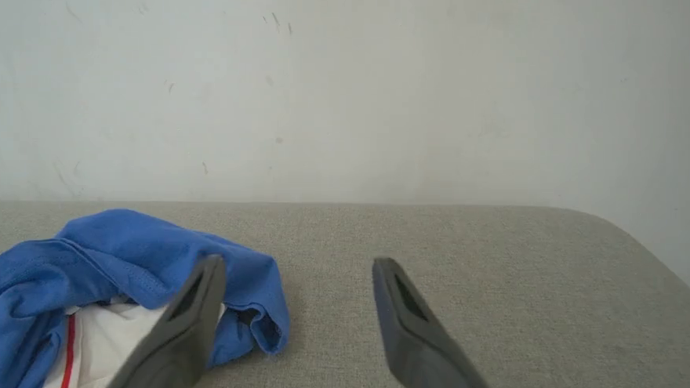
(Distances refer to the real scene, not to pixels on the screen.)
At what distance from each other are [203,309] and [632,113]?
65.7cm

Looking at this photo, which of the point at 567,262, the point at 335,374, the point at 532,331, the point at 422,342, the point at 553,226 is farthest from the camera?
the point at 553,226

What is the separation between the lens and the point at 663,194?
2.079 ft

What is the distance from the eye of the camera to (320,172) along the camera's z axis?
614 mm

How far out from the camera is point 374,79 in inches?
21.51

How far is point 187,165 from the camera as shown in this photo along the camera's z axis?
60.9cm

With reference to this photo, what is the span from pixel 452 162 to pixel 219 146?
0.356 meters

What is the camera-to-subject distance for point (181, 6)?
1.637 ft

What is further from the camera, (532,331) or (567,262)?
(567,262)

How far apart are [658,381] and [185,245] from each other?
0.347 metres

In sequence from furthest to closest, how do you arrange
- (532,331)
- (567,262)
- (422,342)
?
(567,262), (532,331), (422,342)

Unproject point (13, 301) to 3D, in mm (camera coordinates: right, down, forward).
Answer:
(-197, 64, 204)

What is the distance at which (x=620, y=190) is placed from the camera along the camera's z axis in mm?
630

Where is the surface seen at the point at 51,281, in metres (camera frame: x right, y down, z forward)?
(-0.184, 0.054, 0.220)

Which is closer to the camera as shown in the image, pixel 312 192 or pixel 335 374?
pixel 335 374

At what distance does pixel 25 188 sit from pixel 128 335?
59.8 centimetres

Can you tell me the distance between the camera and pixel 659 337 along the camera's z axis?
12.86 inches

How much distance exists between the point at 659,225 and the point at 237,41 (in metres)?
0.705

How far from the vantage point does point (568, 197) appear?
634 mm

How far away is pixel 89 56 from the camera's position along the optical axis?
526 millimetres

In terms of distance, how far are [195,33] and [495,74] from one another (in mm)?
403

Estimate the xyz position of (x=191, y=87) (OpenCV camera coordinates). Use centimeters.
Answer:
(-22.2, -15.5, 54.9)

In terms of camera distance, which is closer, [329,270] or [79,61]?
[329,270]
